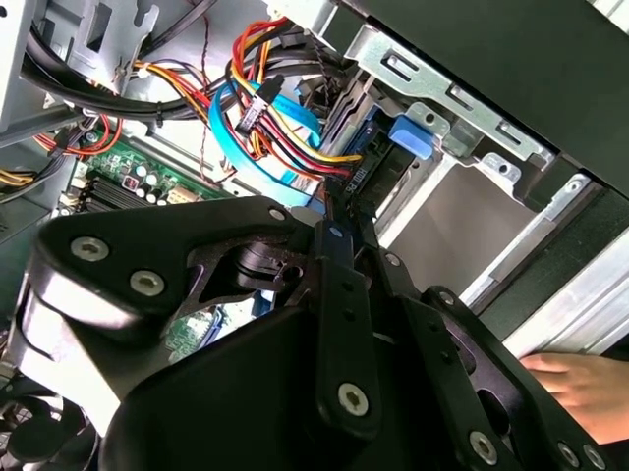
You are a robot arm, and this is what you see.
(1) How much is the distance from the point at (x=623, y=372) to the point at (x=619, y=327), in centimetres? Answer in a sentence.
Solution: In the real scene, the point at (x=623, y=372) and the point at (x=619, y=327) are separated by 4.3 centimetres, point to point.
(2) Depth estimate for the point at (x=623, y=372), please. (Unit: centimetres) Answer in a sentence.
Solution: Along the camera's viewing axis, the point at (x=623, y=372) is 37.8 centimetres out.
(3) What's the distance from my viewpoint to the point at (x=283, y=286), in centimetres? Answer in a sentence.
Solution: From where the picture was taken, the point at (x=283, y=286) is about 11.5 centimetres away.
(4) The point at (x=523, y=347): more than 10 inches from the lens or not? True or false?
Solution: True.
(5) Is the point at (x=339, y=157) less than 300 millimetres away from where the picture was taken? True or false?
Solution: True.
